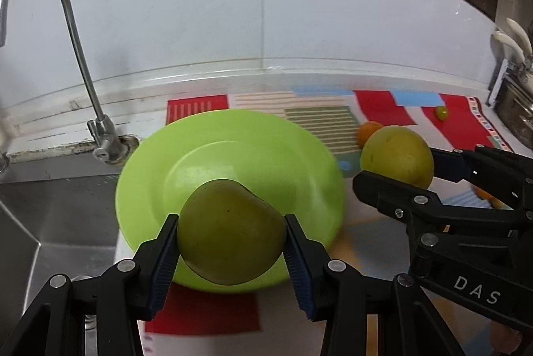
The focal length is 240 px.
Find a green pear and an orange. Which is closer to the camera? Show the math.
Green pear: at (230, 234), depth ≈ 8.8 cm
Orange: at (366, 129), depth ≈ 26.1 cm
Depths: 8.8 < 26.1
Closer to the camera: green pear
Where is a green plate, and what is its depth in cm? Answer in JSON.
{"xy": [258, 150], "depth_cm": 26.8}
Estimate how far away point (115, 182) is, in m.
0.28
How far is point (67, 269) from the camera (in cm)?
36.4
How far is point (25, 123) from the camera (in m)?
0.33
